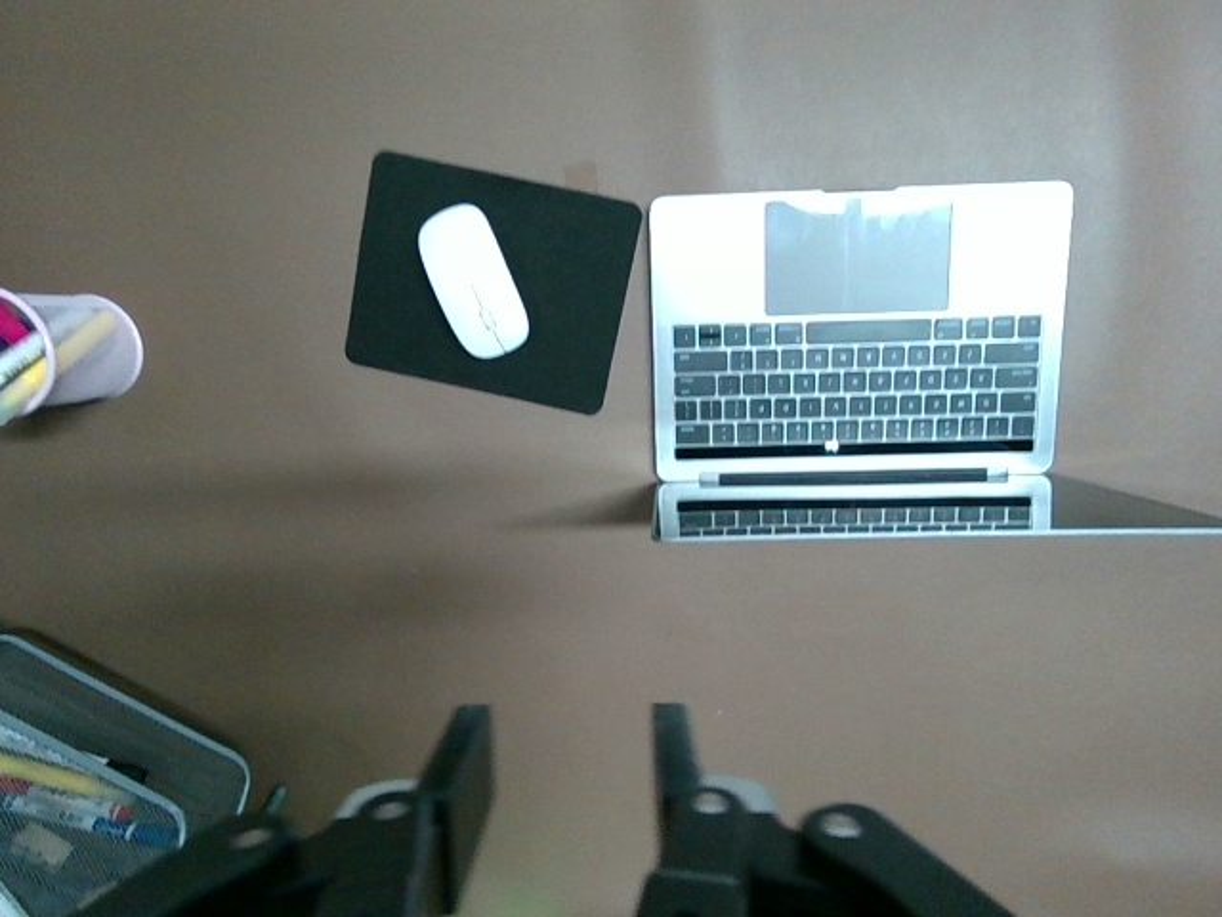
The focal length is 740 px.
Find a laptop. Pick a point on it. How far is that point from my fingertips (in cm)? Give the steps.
Where the fingertips would meet: pixel (570, 746), depth ≈ 16.4 cm
Laptop: pixel (860, 342), depth ≈ 55.2 cm
Ahead = object depth − fingertip depth = 55.2 − 16.4 = 38.8 cm
Right of the fingertips ≈ 19.2 cm
Down from the fingertips ≈ -15.5 cm
Distance = √(ahead² + right² + down²) = √(38.8² + 19.2² + (-15.5)²) = 46.0 cm
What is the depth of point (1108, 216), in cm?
53.0
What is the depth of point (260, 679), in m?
0.636
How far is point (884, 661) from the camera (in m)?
0.603
